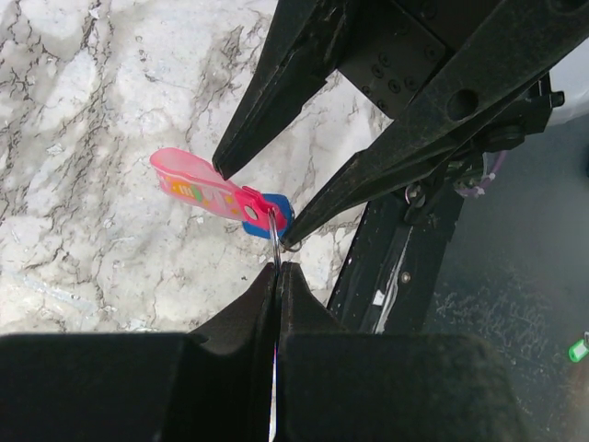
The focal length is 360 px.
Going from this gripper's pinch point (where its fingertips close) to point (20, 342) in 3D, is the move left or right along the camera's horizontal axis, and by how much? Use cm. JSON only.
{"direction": "left", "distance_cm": 1.8}

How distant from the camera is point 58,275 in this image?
0.887ft

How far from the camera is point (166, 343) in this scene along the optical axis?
3.3cm

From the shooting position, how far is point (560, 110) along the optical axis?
310mm

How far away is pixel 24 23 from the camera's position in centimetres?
27.8

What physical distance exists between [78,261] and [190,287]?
0.09 metres

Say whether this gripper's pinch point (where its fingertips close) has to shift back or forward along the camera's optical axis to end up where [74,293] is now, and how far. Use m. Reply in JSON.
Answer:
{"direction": "forward", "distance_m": 0.124}

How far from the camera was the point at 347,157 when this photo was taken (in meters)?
0.40

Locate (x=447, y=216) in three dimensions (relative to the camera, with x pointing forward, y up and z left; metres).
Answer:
(0.452, 0.011, -0.188)

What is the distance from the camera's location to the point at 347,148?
0.40m

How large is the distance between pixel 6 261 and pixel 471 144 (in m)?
0.42

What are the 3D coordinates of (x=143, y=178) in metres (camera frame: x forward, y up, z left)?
(0.304, 0.040, 0.131)

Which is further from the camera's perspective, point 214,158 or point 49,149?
point 49,149

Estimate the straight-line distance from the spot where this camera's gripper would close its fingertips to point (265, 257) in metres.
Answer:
0.20

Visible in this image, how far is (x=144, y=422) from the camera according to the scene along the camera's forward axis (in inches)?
1.12

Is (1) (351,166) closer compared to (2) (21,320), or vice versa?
(1) (351,166)

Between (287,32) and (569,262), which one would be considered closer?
(287,32)

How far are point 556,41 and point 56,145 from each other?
12.47 inches

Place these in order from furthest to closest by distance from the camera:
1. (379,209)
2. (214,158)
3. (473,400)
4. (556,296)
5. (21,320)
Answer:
(556,296) → (379,209) → (21,320) → (214,158) → (473,400)

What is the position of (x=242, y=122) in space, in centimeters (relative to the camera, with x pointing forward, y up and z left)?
(13.5, 3.9, 2.1)

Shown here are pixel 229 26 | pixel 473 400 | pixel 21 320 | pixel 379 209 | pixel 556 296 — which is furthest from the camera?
pixel 556 296

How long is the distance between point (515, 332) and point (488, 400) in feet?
1.82

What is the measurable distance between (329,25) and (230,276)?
0.24 metres

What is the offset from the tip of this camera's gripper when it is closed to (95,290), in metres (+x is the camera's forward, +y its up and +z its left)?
(0.131, -0.032, 0.151)

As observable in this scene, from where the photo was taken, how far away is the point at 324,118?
39.1 cm

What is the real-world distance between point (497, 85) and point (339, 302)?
303mm

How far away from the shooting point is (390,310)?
0.40 m
